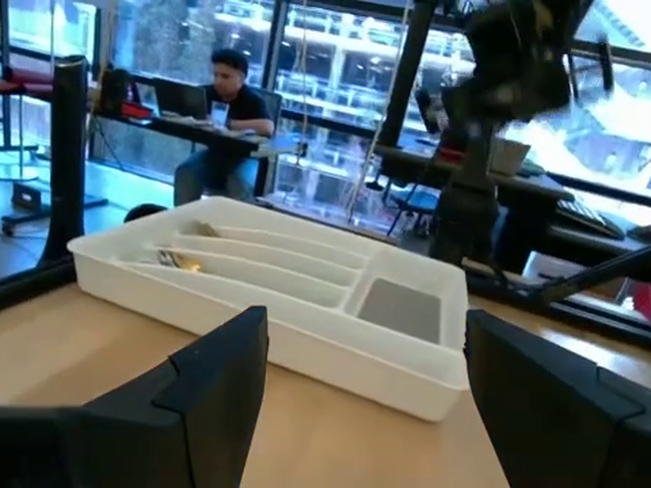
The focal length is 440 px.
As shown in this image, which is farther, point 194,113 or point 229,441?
point 194,113

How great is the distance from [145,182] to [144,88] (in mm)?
1267

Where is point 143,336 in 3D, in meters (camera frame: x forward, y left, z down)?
(0.389, 0.164, 0.084)

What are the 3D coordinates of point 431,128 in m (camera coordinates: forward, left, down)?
(0.489, -0.117, -0.128)

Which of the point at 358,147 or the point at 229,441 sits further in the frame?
the point at 358,147

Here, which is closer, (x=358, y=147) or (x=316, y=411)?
(x=316, y=411)

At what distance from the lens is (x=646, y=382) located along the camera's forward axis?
52.1cm

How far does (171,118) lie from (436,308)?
1.995 meters

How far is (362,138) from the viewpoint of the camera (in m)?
3.364

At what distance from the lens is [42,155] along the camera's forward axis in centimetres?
348.3

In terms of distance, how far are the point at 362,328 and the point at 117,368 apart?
0.687 feet

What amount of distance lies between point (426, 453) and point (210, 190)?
2509 mm

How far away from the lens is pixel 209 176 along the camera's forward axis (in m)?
2.637

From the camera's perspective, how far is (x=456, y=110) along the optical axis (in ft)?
1.511

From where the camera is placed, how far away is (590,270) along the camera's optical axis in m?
0.610

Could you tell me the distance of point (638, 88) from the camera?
2855 millimetres

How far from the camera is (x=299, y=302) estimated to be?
1.363ft

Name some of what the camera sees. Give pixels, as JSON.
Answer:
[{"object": "tray", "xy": [285, 290]}]
